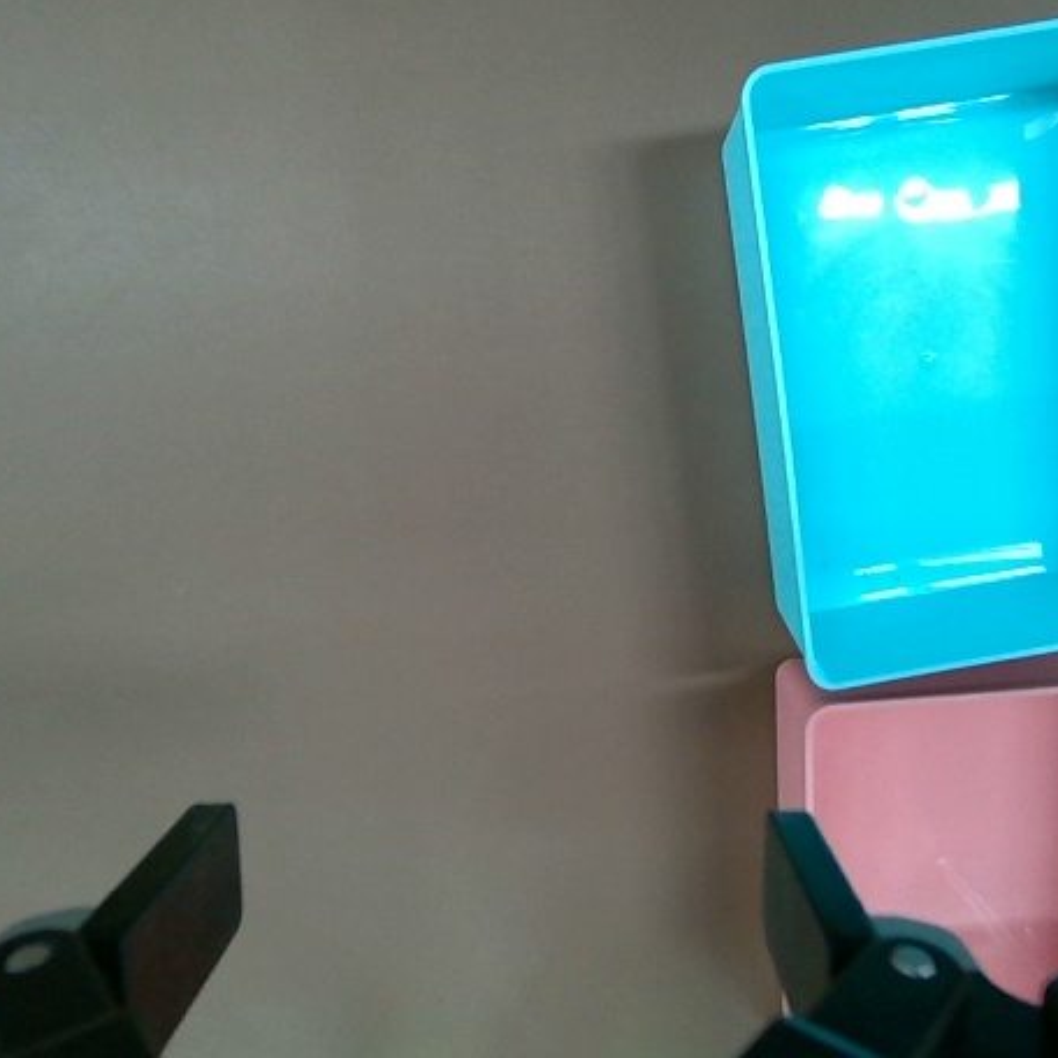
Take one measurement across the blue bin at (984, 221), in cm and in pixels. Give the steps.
Real size ≈ 31.6 cm
Edge pixels: (970, 33), (1045, 650)
Size in pixels = √((1045 - 970)² + (650 - 33)²) = 622 px
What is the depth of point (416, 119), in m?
0.52
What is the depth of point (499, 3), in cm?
51.0
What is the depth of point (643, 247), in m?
0.54
